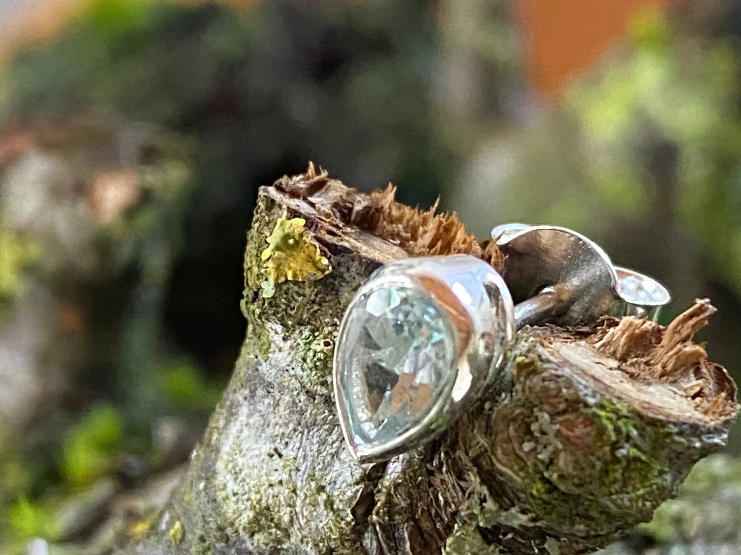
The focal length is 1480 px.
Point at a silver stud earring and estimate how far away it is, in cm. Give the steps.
Pixel: (464, 327)
Edge pixels: (335, 398), (605, 252)
Size in the image = √((605 - 335)² + (398 - 252)²) = 307 px
True size ≈ 1.3 cm
Distance = focal length × true size / size in the image = 1480 × 1.3 / 307 = 6.3 cm
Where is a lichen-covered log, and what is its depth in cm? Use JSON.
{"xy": [411, 514], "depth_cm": 7.1}
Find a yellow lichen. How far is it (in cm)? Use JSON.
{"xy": [292, 256], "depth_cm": 7.3}
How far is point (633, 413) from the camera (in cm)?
6.4
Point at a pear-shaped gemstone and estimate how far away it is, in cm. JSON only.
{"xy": [392, 365], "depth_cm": 6.4}
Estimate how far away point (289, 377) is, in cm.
7.5
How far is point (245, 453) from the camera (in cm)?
7.8
